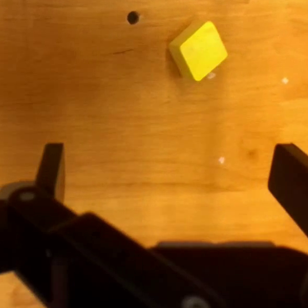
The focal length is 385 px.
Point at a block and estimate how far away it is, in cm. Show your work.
Pixel: (200, 51)
Opposite edges: (177, 68), (218, 32)
Size in pixels = √((218 − 177)² + (68 − 32)²) = 55 px
Actual size ≈ 3.7 cm
Distance = focal length × actual size / size in pixels = 385 × 3.7 / 55 = 25.9 cm
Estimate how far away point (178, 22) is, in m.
0.29
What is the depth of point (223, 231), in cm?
33.0
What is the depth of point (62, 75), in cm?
29.2
